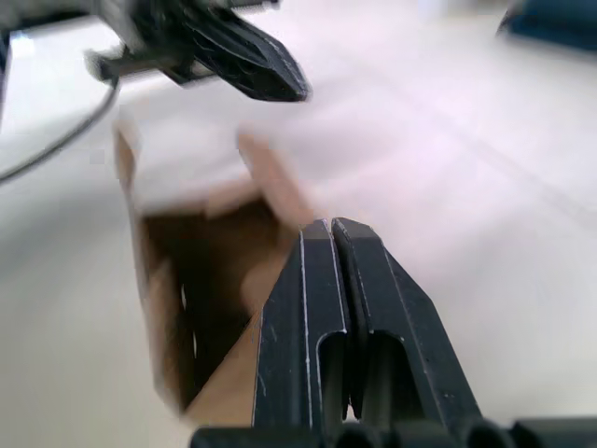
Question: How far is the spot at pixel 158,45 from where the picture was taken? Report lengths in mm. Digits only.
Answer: 184

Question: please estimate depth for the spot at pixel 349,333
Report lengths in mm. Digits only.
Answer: 62

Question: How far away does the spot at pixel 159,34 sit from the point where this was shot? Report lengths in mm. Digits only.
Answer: 182

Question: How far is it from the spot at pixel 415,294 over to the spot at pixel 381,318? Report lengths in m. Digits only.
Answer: 0.010

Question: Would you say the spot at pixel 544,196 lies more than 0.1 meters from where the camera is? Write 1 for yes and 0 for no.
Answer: 1

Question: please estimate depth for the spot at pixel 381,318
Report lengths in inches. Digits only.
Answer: 2.4

